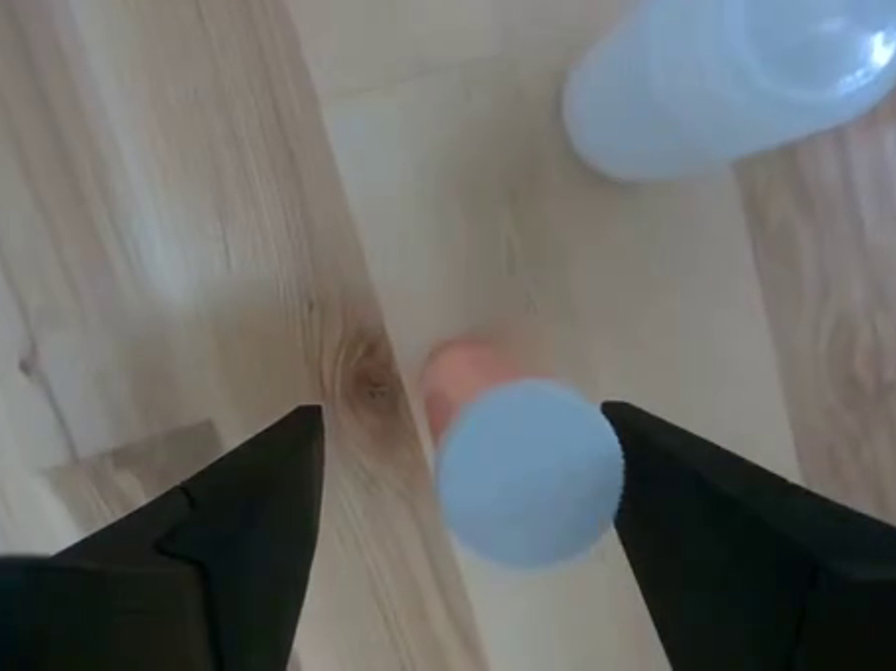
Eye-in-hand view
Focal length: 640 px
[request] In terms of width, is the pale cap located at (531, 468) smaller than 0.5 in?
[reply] Nope
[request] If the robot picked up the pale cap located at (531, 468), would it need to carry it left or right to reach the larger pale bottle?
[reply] Right
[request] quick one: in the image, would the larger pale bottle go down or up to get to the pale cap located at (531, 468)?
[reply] Down
